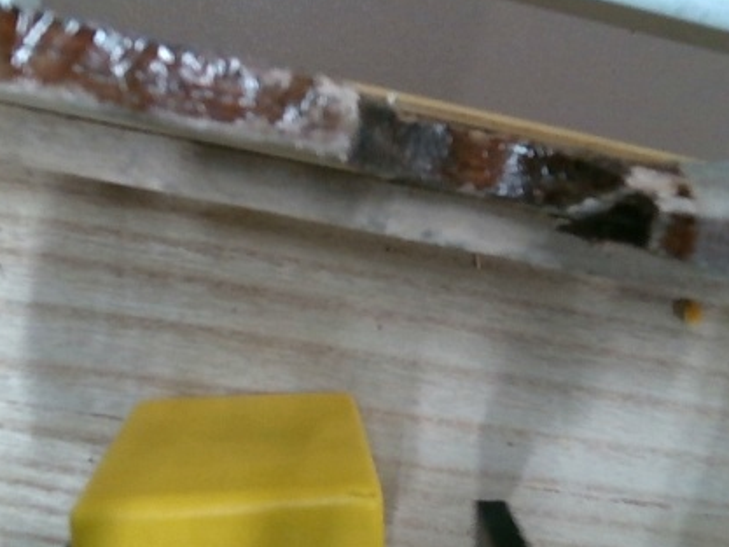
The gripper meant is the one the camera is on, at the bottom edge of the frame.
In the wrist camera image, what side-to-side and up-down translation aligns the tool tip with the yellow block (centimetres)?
left: 1 centimetre, up: 3 centimetres
